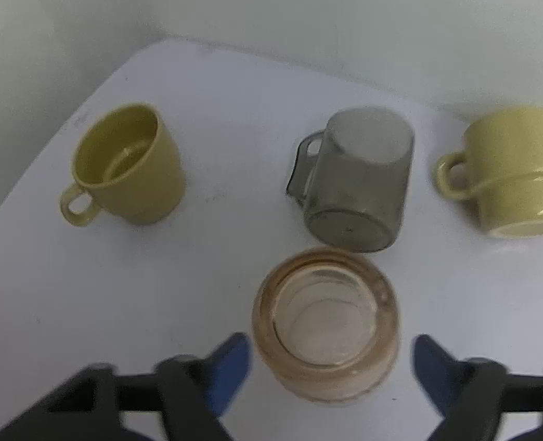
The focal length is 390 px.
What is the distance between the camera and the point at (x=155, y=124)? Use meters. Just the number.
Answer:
0.315
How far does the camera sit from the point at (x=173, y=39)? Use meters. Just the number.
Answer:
0.481
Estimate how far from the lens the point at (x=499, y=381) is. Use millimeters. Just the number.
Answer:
71
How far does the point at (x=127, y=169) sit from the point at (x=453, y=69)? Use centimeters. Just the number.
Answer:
30.3
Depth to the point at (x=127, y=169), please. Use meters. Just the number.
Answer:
0.344
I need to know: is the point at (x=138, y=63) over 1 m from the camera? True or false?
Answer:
False
